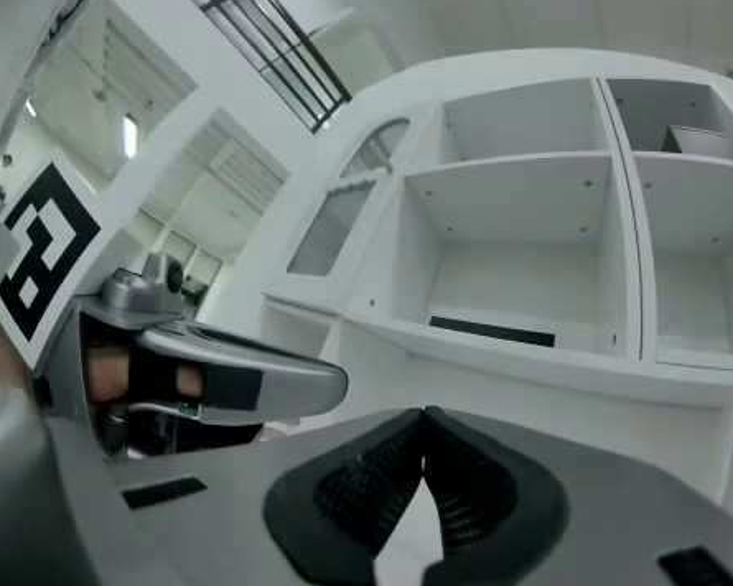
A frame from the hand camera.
point (x=279, y=458) z distance from camera - 71 mm
point (x=363, y=443) camera depth - 80 mm
point (x=452, y=496) depth from viewpoint - 83 mm
point (x=356, y=427) camera distance - 92 mm
range delta point (x=470, y=427) minus point (x=549, y=474) - 34 mm
point (x=343, y=468) distance to camera - 68 mm
